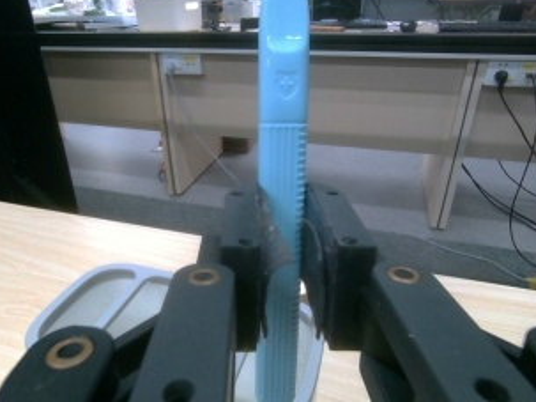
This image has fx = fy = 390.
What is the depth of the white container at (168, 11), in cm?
136.8
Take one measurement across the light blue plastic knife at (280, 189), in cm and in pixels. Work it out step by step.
True size ~ 1.0 cm
Edge pixels: (261, 189), (302, 189)
Size in pixels = 302 - 261 = 41 px
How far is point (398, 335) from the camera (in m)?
0.060
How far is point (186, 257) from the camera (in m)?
0.428
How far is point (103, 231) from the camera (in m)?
0.478
